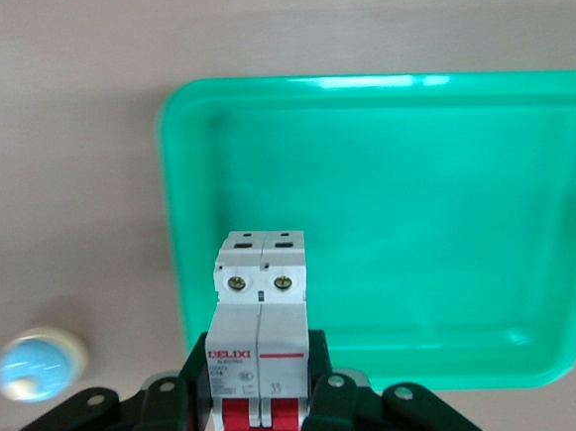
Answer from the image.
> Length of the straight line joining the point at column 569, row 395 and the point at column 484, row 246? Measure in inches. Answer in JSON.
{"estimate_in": 7.8}
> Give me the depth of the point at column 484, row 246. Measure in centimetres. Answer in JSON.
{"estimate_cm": 31.9}
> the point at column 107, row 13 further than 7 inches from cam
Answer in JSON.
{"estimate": true}
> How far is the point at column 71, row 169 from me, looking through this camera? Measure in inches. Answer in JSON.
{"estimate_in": 11.7}
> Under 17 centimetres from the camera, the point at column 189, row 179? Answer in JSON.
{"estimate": false}
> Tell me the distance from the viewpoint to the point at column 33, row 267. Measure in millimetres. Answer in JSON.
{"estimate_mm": 328}
